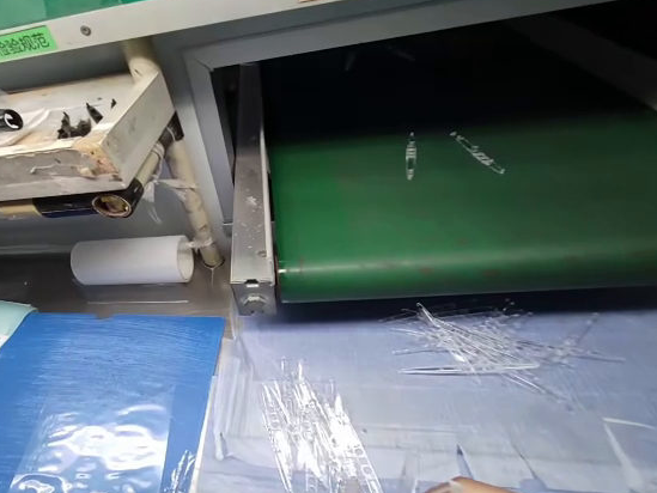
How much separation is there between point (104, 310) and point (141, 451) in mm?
268

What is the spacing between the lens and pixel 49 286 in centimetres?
51.2

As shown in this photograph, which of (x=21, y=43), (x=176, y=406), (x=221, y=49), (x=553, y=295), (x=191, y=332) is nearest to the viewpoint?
(x=21, y=43)

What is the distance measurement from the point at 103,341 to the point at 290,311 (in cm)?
26.1

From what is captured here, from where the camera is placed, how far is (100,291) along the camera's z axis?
509 millimetres

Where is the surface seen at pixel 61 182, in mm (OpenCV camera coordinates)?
(-187, -65, 243)

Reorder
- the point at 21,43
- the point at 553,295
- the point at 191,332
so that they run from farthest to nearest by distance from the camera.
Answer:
1. the point at 553,295
2. the point at 191,332
3. the point at 21,43

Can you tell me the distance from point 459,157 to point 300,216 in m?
0.21

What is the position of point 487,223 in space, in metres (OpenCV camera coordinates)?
(0.137, -0.022, 0.426)

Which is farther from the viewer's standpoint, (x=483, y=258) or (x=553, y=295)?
(x=553, y=295)

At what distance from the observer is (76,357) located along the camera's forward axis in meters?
0.41

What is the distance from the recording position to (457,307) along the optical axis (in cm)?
50.9

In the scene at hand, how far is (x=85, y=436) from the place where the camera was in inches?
12.50

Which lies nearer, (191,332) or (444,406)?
(444,406)

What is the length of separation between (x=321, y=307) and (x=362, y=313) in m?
0.05

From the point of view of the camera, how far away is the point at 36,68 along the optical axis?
43.9 centimetres

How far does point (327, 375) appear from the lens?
0.41 m

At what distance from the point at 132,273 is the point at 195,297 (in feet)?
0.34

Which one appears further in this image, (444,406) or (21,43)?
(444,406)

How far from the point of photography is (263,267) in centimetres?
36.6

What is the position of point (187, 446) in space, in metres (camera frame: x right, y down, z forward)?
(-0.134, 0.270, 0.326)

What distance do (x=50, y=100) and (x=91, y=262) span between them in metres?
0.26

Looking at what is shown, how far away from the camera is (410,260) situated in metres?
0.39
